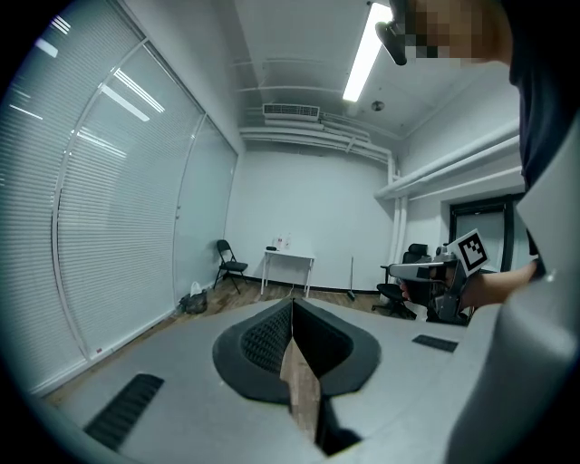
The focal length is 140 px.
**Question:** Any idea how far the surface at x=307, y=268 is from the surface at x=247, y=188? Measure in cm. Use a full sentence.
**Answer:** The segment joining the surface at x=307, y=268 and the surface at x=247, y=188 has a length of 201.6cm.

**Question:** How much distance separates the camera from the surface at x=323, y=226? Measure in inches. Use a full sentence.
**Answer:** The range from the camera to the surface at x=323, y=226 is 103.1in.

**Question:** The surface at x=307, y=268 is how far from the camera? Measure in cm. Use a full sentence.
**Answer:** The camera sees the surface at x=307, y=268 at a depth of 263.4cm.

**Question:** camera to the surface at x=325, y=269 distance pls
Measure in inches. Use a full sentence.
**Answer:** The camera is separated from the surface at x=325, y=269 by 102.7in.

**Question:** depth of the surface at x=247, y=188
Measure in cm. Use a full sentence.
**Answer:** In this image, the depth of the surface at x=247, y=188 is roughly 263.9cm.

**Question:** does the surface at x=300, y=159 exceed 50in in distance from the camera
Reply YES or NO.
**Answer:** YES

